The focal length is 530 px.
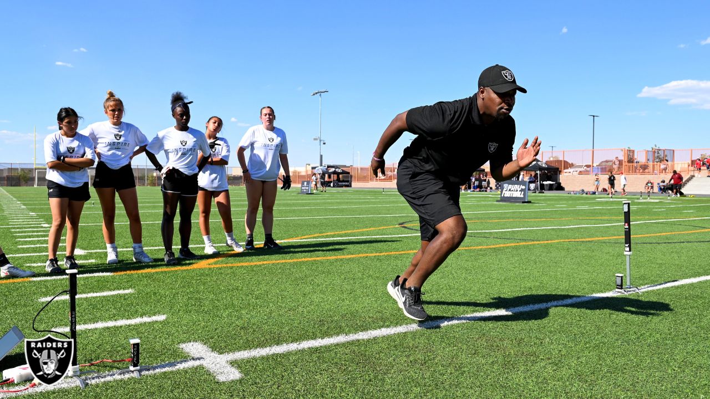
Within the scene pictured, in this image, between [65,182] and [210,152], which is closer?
[65,182]

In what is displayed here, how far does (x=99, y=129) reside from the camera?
6121 millimetres

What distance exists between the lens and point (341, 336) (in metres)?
3.52

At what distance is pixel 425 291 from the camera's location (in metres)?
4.91

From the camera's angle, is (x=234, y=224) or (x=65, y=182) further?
(x=234, y=224)

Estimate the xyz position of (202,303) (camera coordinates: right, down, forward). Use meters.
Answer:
(-1.27, 0.87, 4.39)

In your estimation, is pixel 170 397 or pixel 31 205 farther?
pixel 31 205

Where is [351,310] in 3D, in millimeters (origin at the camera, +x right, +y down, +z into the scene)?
(-28, 876, 4176)

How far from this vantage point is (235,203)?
20.5m

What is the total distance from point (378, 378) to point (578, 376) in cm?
108

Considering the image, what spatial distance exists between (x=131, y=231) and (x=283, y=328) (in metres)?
3.67

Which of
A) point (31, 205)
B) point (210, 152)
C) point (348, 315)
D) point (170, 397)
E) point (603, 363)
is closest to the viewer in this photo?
point (170, 397)

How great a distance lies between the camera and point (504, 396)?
8.55ft

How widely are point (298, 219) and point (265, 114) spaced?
5.93 m

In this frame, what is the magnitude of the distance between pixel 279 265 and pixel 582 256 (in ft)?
13.1

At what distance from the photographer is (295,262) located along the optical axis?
6.48 meters

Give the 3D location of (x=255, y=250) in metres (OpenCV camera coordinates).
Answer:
(-1.42, 0.74, 7.61)

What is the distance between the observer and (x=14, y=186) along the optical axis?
55.3 metres

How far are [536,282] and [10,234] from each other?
351 inches

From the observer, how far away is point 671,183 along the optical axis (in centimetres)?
3541

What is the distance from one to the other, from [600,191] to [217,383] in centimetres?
4538

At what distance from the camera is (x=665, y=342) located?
3412 millimetres

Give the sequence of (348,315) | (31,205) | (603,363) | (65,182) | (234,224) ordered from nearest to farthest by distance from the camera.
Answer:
(603,363) → (348,315) → (65,182) → (234,224) → (31,205)
